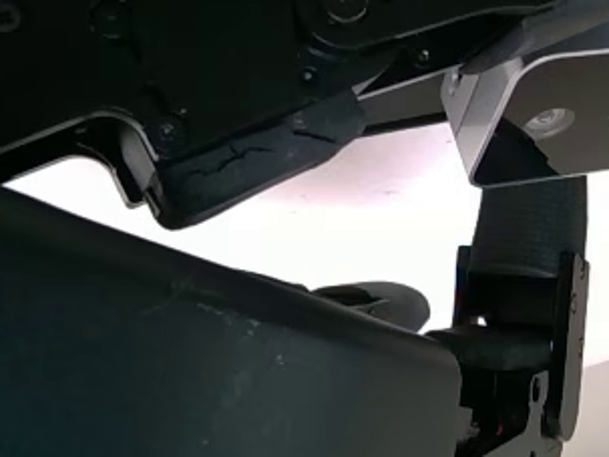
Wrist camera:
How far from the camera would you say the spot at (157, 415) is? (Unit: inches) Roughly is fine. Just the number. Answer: 3
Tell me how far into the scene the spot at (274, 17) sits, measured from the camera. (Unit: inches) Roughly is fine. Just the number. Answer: 3
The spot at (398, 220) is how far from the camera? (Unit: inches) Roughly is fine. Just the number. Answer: 13
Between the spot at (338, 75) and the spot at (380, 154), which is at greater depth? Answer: spot at (380, 154)
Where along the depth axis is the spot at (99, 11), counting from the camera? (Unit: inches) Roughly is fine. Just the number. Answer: 3
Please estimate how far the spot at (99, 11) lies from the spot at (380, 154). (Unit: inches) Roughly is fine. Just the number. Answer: 8
